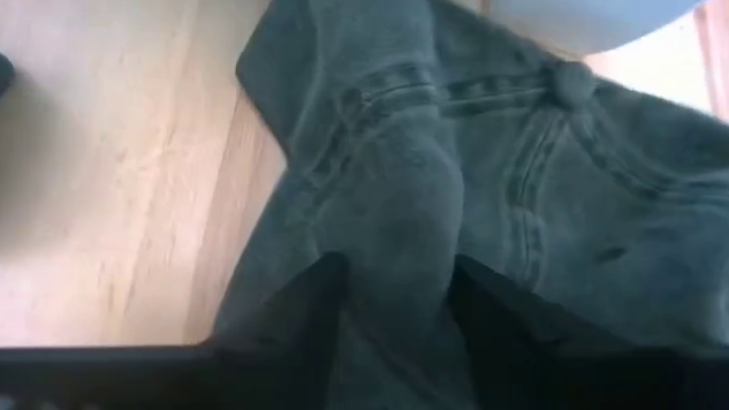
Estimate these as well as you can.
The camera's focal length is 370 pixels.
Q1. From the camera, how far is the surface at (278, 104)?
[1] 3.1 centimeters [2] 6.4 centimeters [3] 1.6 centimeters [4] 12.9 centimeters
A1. [4]

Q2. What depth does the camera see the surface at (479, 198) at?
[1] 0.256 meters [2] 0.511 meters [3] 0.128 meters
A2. [3]

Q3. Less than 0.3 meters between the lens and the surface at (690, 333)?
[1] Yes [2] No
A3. [1]

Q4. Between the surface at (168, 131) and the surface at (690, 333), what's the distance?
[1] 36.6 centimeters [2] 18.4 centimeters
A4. [2]

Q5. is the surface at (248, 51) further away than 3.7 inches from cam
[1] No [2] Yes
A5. [2]

